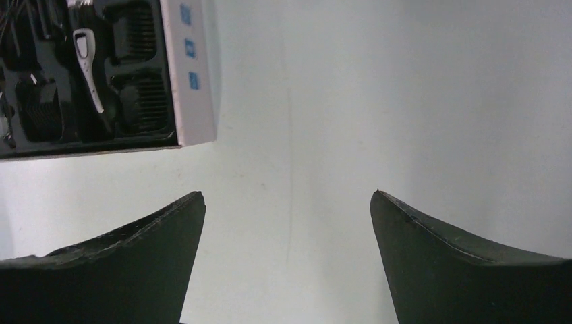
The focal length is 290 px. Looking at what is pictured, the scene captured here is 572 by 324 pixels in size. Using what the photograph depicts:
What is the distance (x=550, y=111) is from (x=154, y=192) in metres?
0.385

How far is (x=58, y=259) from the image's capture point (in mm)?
63

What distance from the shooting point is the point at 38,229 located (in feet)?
1.265

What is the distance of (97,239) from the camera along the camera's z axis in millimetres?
84

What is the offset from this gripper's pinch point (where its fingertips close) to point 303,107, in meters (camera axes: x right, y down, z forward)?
(0.015, -0.070, 0.128)

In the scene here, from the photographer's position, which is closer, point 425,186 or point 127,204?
point 425,186

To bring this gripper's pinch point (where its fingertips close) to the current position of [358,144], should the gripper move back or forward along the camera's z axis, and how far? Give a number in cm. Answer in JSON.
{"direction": "forward", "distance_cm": 12.1}

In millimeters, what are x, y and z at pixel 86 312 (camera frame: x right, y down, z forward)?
(-45, 33, 64)

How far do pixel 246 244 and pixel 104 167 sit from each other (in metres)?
0.196

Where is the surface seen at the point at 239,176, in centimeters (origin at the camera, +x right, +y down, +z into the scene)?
(-5.2, 1.4, 30.4)

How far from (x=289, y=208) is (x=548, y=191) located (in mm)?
224

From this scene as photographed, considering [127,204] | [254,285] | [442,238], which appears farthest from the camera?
[127,204]

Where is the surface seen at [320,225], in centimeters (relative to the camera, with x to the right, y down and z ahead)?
(3.2, 6.2, 29.1)

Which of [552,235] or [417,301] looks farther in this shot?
[552,235]

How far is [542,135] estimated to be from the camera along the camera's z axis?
0.765ft

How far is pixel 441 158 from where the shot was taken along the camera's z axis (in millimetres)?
255

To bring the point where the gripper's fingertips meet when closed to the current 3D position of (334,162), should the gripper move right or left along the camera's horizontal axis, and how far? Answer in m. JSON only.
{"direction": "right", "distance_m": 0.044}

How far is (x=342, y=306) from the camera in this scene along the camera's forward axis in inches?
11.76

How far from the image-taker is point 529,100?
0.232m

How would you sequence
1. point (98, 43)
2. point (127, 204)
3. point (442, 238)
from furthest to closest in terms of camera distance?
point (127, 204) > point (98, 43) > point (442, 238)

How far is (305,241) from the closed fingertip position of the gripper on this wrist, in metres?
0.162

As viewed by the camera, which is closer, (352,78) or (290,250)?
(352,78)

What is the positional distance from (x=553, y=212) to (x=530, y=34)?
14.6 centimetres

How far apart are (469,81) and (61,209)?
1.575 ft

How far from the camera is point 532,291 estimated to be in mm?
53

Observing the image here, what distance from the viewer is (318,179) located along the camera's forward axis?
0.933ft

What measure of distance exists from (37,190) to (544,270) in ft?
1.629
